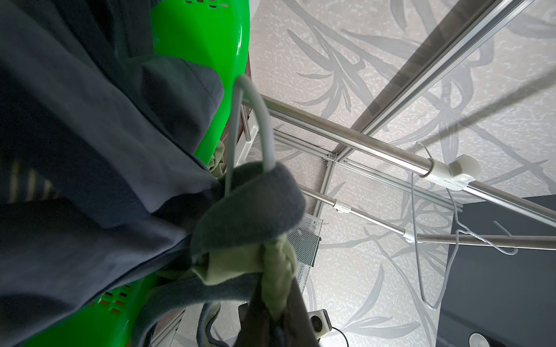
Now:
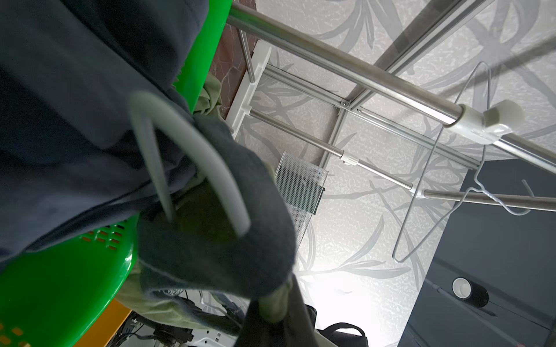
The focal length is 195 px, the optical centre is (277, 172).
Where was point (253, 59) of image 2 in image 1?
[249, 122]
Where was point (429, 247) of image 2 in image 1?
[434, 297]
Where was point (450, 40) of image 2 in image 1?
[412, 106]
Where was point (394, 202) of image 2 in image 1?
[391, 249]
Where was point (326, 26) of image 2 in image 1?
[310, 96]
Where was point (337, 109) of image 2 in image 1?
[325, 161]
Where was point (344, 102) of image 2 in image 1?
[331, 155]
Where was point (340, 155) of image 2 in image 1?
[333, 204]
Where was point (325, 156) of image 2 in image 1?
[318, 205]
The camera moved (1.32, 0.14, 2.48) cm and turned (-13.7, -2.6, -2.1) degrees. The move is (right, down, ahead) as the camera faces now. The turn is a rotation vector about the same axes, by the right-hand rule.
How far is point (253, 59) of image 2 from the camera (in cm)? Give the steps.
Same point in image 1: (249, 122)
Lens distortion: small, but non-square pixels can throw off triangulation
Depth ≈ 58.3 cm
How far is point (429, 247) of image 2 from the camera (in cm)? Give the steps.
Same point in image 1: (434, 297)
Lens distortion: small, but non-square pixels can throw off triangulation
Depth ≈ 81.3 cm
